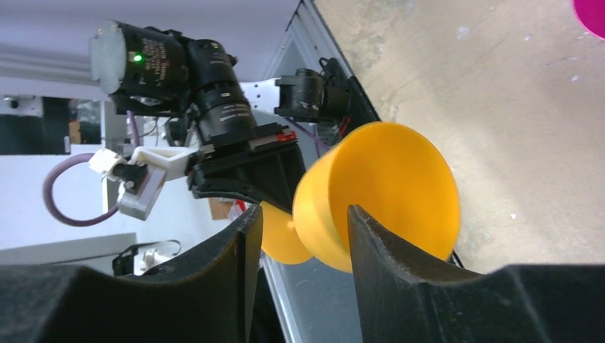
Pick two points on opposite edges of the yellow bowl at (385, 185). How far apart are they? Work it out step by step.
True size: about 9.9 cm
Edge pixels: (293, 206), (456, 185)
Size in pixels = sqrt((456 - 293)^2 + (206 - 185)^2) = 164 px
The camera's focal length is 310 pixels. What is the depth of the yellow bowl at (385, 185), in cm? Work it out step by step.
Distance = focal length * true size / size in pixels = 310 * 9.9 / 164 = 18.7 cm
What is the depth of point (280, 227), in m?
0.30
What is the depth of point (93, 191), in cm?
239.9
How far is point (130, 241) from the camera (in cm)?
245.4
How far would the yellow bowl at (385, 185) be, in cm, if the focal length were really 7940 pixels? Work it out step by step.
Distance = focal length * true size / size in pixels = 7940 * 9.9 / 164 = 479.3 cm
